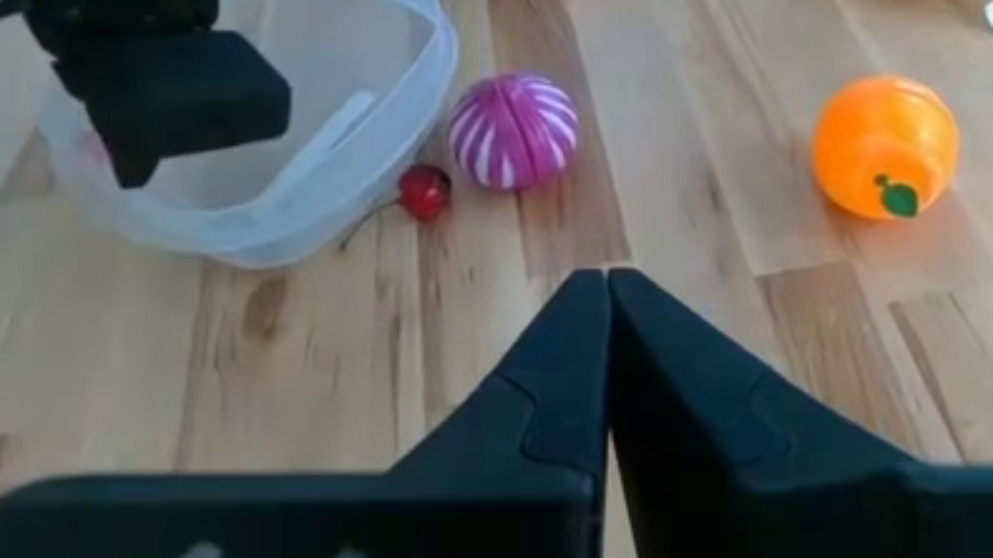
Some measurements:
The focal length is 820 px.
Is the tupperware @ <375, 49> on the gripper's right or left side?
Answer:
left
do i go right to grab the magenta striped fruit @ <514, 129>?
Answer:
no
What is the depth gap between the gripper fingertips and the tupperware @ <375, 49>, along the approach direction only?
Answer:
22.1 centimetres
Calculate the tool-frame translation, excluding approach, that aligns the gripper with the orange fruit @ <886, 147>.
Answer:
12.1 centimetres right and 4.6 centimetres down
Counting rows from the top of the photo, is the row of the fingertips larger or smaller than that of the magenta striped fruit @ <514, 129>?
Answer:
larger
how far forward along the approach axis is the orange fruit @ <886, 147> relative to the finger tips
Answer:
19.4 centimetres
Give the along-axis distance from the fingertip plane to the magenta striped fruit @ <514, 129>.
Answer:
23.6 centimetres
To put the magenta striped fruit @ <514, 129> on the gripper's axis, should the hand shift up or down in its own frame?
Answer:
down
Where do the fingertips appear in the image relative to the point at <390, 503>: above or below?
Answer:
above
